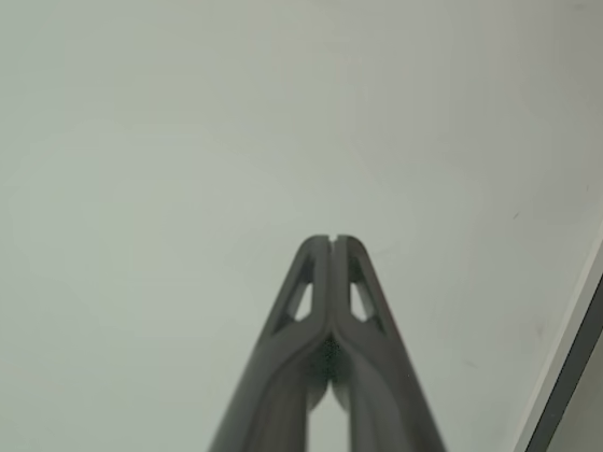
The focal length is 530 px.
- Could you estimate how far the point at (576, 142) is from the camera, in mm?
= 639
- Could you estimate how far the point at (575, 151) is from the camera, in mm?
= 645
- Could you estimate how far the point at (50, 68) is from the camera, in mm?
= 604
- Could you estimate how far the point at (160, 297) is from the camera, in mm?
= 770
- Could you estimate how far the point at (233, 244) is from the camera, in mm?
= 724
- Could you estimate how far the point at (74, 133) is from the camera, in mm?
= 644
